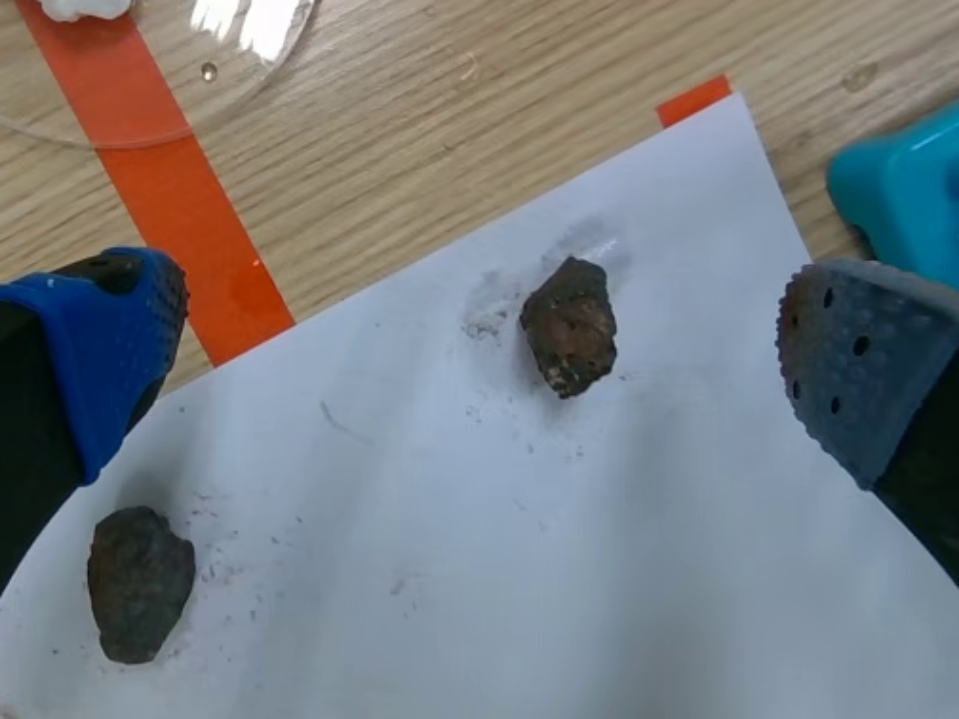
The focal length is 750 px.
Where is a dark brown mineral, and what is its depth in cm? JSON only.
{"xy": [567, 324], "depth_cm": 15.5}
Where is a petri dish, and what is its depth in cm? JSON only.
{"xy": [238, 16], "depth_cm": 16.1}
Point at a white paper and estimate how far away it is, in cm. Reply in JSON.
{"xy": [543, 567], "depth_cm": 17.1}
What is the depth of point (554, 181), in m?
0.170
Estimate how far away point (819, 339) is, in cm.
10.1
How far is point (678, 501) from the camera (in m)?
0.175
